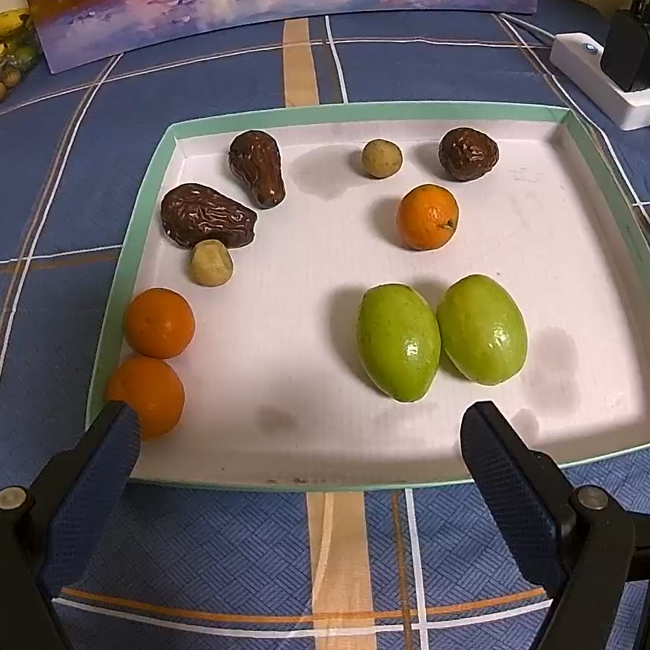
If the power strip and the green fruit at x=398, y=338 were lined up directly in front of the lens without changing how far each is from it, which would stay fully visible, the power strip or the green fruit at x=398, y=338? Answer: The green fruit.
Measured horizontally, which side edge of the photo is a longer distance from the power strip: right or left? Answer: Left.
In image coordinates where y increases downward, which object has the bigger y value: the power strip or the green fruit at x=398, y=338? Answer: The green fruit.
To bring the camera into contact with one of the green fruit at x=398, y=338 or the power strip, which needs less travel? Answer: The green fruit.
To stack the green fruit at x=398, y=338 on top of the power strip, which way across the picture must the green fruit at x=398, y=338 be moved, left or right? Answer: Right.
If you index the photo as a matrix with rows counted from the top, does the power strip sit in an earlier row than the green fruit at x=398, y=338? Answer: Yes.
